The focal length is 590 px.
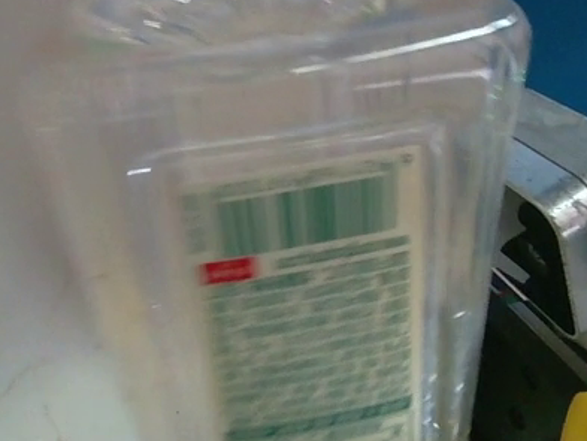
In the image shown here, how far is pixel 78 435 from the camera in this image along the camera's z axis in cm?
25.7

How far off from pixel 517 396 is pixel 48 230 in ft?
0.674

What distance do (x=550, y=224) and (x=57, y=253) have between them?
0.217 m

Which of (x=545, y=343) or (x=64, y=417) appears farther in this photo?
(x=64, y=417)

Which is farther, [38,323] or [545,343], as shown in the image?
[38,323]

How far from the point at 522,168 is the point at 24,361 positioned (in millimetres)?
211

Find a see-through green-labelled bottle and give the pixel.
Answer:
(302, 266)

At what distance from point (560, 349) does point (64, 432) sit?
20.2 centimetres

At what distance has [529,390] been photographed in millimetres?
148

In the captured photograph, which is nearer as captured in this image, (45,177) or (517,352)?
(517,352)

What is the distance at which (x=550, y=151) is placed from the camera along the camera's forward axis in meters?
0.121

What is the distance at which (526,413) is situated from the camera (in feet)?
0.482

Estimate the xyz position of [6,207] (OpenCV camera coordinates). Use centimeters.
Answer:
(-12.4, -0.6, 24.7)

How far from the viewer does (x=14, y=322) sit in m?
0.240

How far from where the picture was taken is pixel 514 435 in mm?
147

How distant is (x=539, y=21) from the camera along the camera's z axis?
591 mm

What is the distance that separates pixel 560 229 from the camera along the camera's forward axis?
114 mm

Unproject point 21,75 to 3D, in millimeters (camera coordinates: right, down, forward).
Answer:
(-127, -68, 264)
